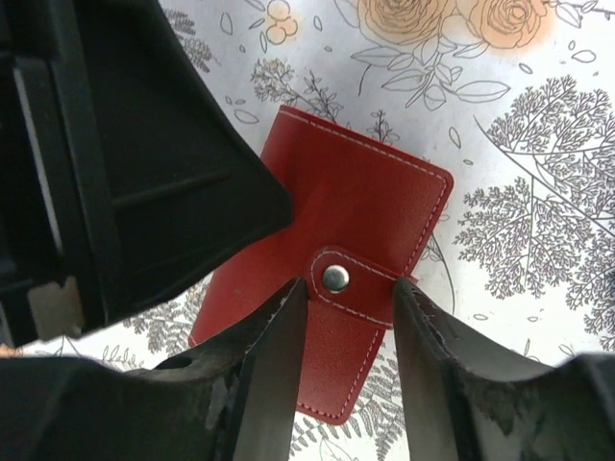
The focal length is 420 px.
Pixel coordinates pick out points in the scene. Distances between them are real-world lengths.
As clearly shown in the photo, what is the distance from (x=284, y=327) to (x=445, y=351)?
41 millimetres

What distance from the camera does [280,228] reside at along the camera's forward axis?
0.146m

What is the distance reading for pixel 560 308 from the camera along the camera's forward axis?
0.525 feet

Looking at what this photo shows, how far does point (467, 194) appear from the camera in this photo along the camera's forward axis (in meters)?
0.164

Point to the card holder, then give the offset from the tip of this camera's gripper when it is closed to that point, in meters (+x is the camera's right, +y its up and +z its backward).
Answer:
[362, 207], offset (0.005, 0.028, 0.001)

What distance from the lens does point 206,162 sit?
0.380ft

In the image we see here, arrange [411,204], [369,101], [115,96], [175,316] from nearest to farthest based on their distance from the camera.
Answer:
[115,96]
[411,204]
[369,101]
[175,316]

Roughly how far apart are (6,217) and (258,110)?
0.120 meters

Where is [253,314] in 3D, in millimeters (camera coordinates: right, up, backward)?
(-14, -21, -108)

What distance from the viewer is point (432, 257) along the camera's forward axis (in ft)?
0.555

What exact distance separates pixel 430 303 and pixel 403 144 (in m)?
0.078

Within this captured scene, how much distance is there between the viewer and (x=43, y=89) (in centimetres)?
6.9

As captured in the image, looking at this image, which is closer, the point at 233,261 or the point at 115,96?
the point at 115,96

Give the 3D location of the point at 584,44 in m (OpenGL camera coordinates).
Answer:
(0.106, 0.072, -0.149)

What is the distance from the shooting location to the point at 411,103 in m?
0.165

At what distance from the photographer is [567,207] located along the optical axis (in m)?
0.156

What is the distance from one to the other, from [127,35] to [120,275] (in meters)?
0.052

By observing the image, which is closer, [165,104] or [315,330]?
[165,104]
